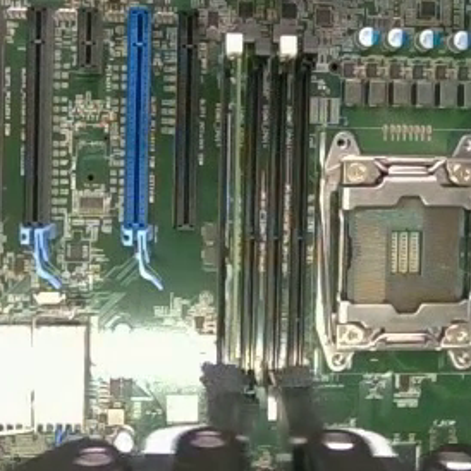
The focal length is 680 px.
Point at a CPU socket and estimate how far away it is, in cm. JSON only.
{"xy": [408, 281], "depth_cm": 29.5}
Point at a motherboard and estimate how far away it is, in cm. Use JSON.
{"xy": [179, 143], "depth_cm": 28.8}
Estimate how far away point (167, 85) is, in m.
0.289
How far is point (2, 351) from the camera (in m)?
0.278
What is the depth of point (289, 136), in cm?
29.1
